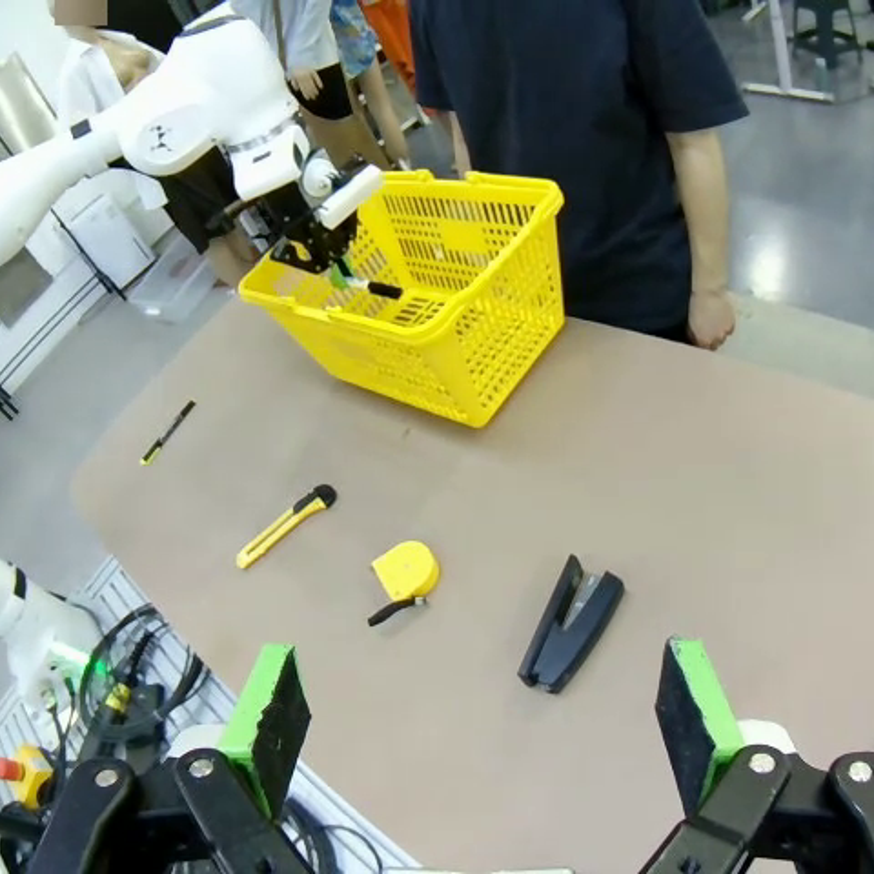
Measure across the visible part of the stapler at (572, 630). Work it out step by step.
True size ≈ 5.0 cm
Endpoints: (542, 616), (595, 641)
Size in the image = sqrt((595 - 542)^2 + (641 - 616)^2) = 59 px
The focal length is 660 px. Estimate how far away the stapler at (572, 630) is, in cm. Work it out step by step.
Depth = focal length * true size / size in the image = 660 * 5.0 / 59 = 55.9 cm
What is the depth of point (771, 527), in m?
0.556
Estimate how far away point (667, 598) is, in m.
0.554
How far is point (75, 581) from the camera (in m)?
2.261
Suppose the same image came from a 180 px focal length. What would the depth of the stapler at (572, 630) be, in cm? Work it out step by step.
Depth = focal length * true size / size in the image = 180 * 5.0 / 59 = 15.3 cm
